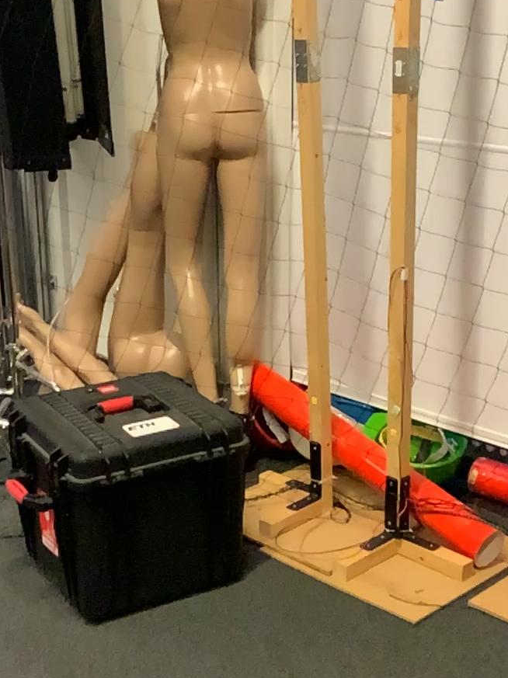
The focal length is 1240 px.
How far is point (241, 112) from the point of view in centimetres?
339

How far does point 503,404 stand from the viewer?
3305 millimetres

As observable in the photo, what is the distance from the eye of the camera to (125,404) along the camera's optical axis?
2.95 m

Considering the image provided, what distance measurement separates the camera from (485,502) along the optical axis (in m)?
3.25

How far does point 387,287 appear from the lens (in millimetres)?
2808

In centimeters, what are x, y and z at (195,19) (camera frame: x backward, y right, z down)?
(-333, -16, -86)

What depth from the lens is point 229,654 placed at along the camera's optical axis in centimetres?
272

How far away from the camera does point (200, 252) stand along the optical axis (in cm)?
356

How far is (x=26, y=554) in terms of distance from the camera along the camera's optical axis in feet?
10.2

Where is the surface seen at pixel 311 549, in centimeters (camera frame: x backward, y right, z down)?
(-315, 15, 54)

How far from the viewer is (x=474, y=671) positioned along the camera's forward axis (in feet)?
8.66

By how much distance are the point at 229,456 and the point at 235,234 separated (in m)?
0.82

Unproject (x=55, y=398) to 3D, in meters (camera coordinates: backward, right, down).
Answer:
(-3.08, -0.50, 0.15)
